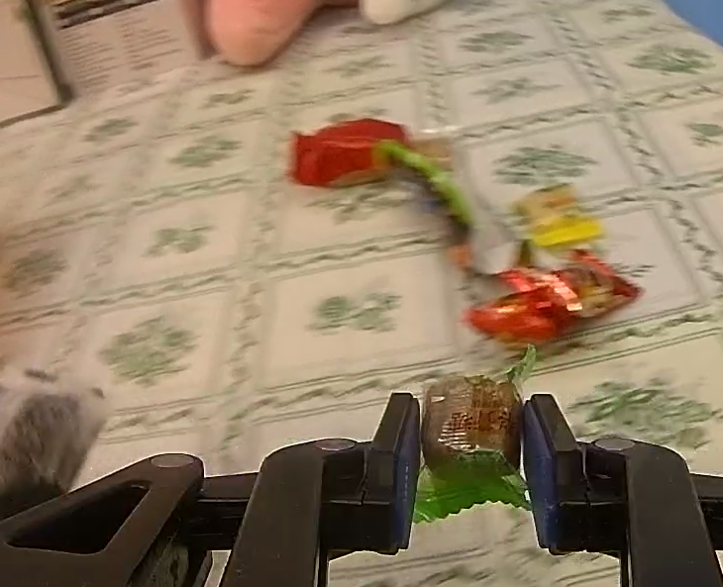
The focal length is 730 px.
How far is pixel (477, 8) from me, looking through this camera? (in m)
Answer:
The depth is 0.567 m.
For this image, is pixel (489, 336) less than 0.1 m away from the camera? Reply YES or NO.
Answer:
NO.
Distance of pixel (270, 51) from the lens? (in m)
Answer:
Looks like 0.559 m.
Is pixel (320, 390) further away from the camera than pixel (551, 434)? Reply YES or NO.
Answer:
YES.
